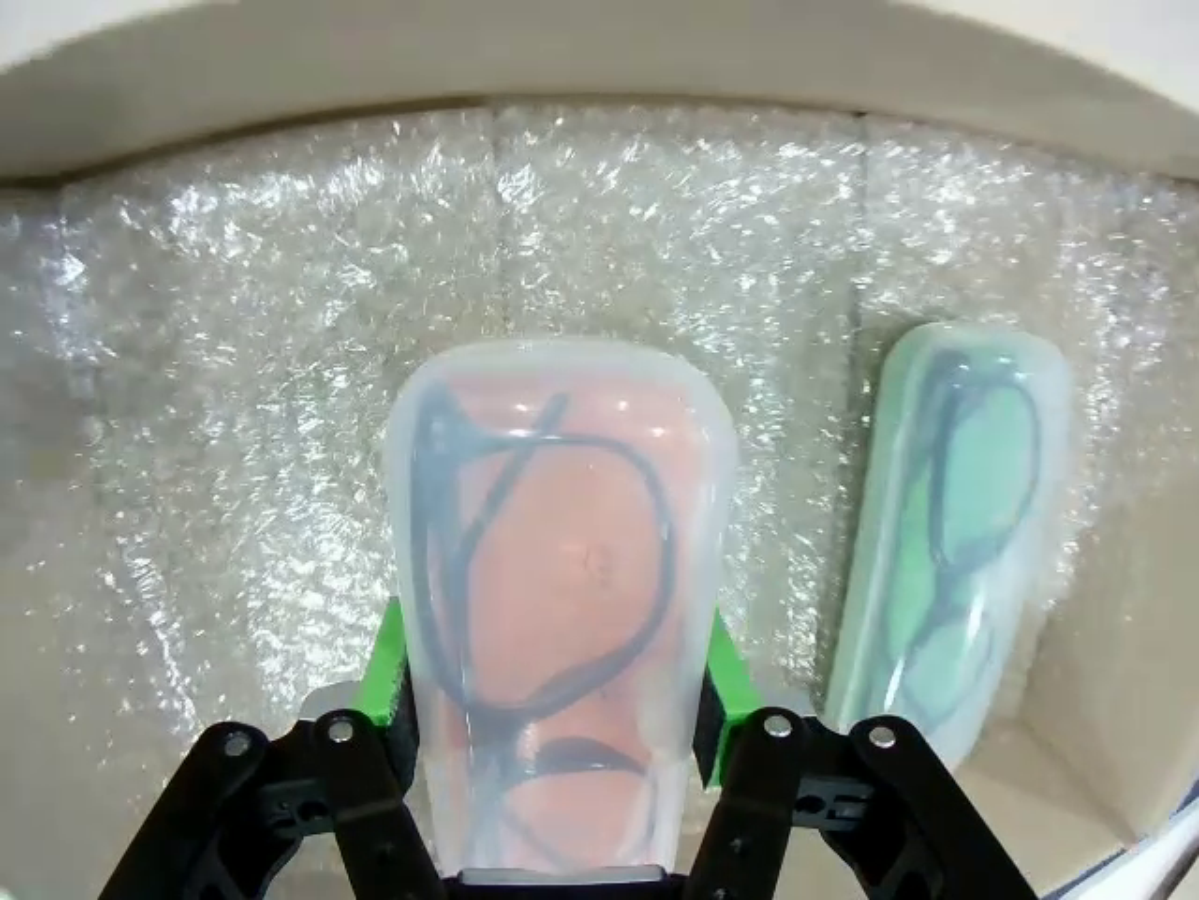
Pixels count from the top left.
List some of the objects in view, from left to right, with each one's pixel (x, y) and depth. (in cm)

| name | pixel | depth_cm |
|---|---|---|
| bubble wrap | [205, 355] | 14.7 |
| green glasses case | [969, 449] | 16.4 |
| cardboard box | [1102, 747] | 20.4 |

